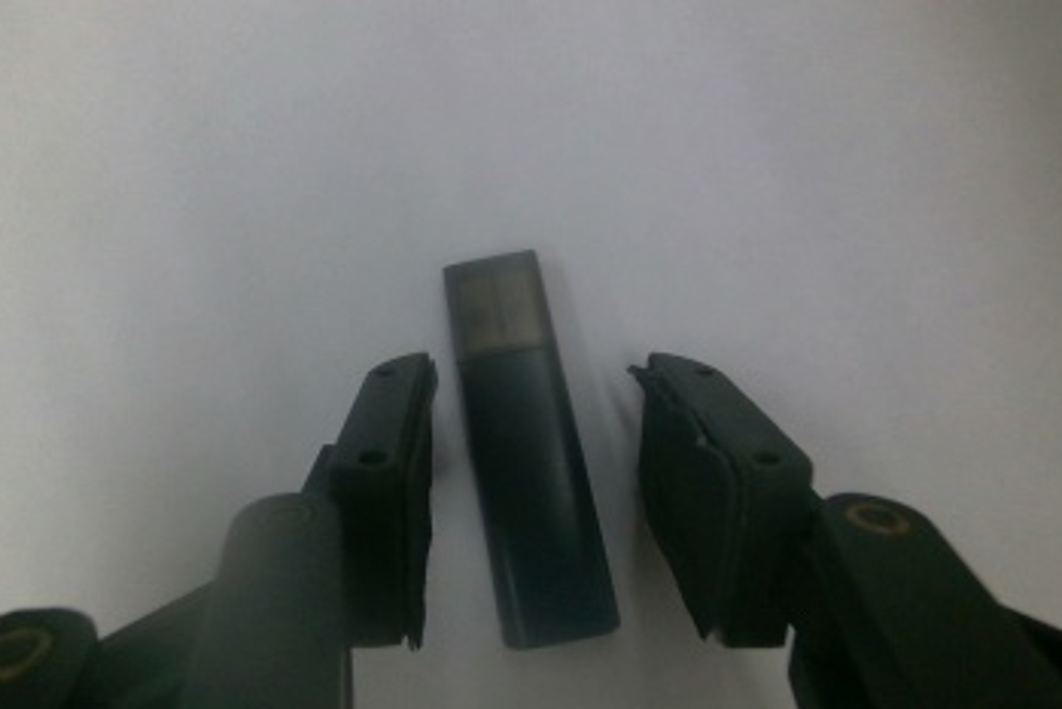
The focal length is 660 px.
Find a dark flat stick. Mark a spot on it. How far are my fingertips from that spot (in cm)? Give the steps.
Where the fingertips would meet: pixel (532, 403), depth: about 11.2 cm
Dark flat stick: pixel (527, 457), depth: about 10.4 cm
Forward = object depth - fingertip depth = 10.4 - 11.2 = -0.8 cm
Right of the fingertips: about -0.1 cm
Down from the fingertips: about 0.8 cm
Total distance = sqrt(forward^2 + right^2 + down^2) = sqrt((-0.8)^2 + (-0.1)^2 + 0.8^2) = 1.1 cm
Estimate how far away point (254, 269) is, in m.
0.118
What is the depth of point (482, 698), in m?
0.110
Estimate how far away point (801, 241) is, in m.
0.112
